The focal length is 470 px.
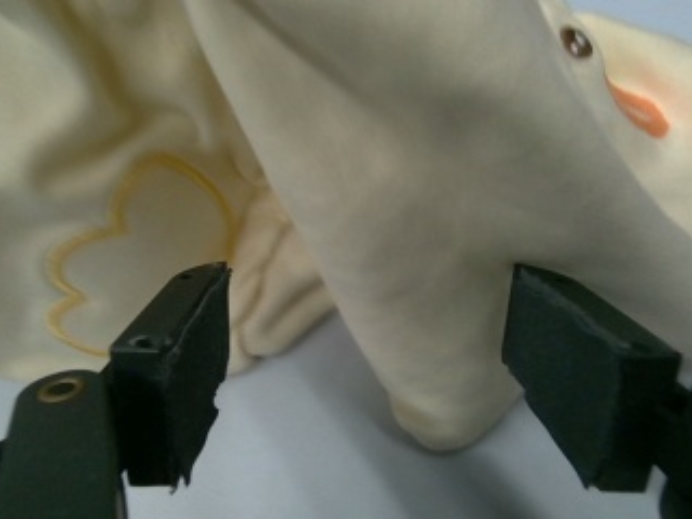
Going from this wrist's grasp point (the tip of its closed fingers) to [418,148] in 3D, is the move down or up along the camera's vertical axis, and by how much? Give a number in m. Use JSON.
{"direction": "up", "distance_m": 0.024}

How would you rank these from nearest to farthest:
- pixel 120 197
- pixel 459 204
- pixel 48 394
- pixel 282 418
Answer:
pixel 48 394, pixel 459 204, pixel 120 197, pixel 282 418

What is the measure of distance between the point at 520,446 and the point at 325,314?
0.066m

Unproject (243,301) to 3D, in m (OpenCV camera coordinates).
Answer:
(-0.031, 0.013, 0.139)

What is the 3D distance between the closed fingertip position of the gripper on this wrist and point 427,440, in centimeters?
4.2

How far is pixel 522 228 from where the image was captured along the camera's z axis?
0.079 meters

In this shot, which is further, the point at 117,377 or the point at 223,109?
the point at 223,109

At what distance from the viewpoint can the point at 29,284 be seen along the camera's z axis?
11.2 cm

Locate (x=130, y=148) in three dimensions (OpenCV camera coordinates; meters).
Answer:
(-0.049, -0.025, 0.103)

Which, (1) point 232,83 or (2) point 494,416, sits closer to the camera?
(1) point 232,83

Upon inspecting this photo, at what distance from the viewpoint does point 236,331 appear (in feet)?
0.460

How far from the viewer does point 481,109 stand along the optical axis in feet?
0.222

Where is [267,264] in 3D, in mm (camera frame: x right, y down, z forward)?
(-24, 2, 141)

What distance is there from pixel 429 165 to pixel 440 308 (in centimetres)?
3.4

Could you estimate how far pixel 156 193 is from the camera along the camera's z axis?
0.112 m

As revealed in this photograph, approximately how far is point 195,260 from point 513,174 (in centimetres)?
8.9

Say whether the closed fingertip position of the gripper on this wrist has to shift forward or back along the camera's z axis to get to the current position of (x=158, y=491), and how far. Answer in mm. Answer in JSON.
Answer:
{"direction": "forward", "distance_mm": 20}

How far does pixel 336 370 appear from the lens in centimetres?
14.0

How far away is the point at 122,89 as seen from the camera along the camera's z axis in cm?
9.8

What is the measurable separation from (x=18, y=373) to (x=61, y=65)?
93 millimetres

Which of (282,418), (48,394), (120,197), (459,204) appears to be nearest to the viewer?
(48,394)

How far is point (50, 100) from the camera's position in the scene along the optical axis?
8.8 cm

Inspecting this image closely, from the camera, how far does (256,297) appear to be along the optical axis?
139mm

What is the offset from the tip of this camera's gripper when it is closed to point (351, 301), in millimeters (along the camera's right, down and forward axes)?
(-2, 2, -17)

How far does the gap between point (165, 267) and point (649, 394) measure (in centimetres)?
10.7

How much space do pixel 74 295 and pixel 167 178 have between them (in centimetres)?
3.9
